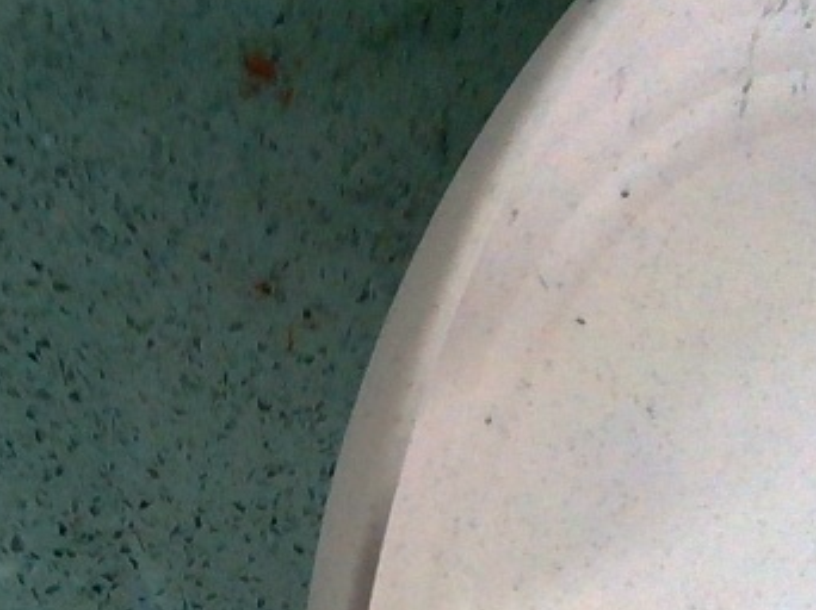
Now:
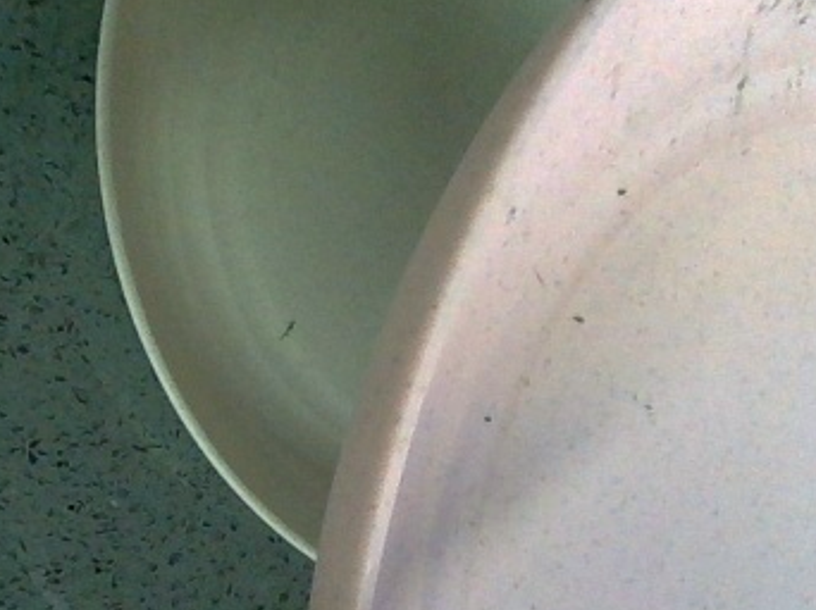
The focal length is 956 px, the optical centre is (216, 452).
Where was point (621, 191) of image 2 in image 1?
moved
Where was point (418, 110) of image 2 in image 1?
out of view
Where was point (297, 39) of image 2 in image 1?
out of view
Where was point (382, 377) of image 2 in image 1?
moved
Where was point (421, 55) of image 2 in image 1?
out of view
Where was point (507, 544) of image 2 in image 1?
moved
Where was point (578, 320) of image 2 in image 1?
moved
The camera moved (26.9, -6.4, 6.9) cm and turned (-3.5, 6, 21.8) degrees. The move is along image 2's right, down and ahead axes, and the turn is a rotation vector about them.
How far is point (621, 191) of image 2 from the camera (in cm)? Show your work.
Match in image 1: it moved, so can't triangulate
Depth by eye ≈ 11.6 cm
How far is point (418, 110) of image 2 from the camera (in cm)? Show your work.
Match in image 1: out of view, so can't triangulate
Depth by eye ≈ 22.3 cm
